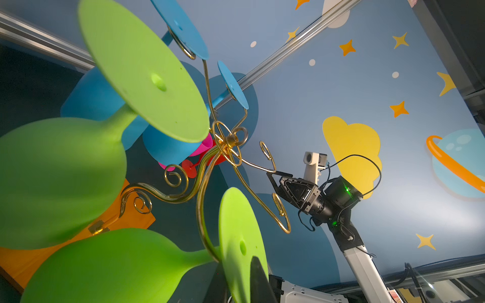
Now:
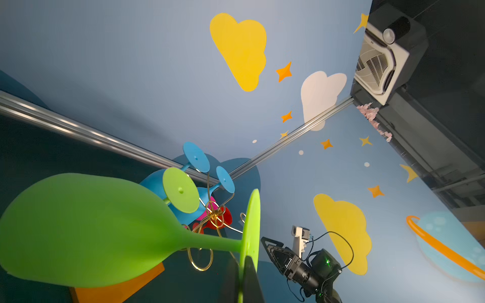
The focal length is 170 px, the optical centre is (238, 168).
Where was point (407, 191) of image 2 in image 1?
[437, 106]
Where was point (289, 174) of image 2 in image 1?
[294, 94]
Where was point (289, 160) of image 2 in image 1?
[294, 75]
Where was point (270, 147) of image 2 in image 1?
[271, 56]
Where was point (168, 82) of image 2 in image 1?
out of view
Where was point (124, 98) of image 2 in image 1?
out of view
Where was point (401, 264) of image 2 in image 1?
[408, 186]
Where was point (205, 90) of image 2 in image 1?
out of view
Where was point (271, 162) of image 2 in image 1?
[271, 79]
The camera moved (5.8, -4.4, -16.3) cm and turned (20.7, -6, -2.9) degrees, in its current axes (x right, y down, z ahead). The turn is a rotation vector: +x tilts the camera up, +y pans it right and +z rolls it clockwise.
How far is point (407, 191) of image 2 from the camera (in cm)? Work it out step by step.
In image 1: (437, 106)
Lens distortion: small
With the camera's turn undone = (437, 106) rotated by (-20.7, 6, 2.9) degrees = (473, 177)
Parallax in x = 473 − 407 = 66 px
Pixels from centre = 473 − 238 = 235 px
Depth = (focal length × move right − pixels from centre × move ahead) ÷ parallax = (170 × 5.8 − 235 × (-16.3)) ÷ 66 = (986 − (-3830.5)) ÷ 66 = 4816.5 ÷ 66 = 73.0 cm
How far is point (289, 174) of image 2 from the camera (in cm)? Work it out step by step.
In image 1: (294, 94)
Lens distortion: small, but non-square pixels can throw off triangulation
Depth by eye ≈ 95.5 cm
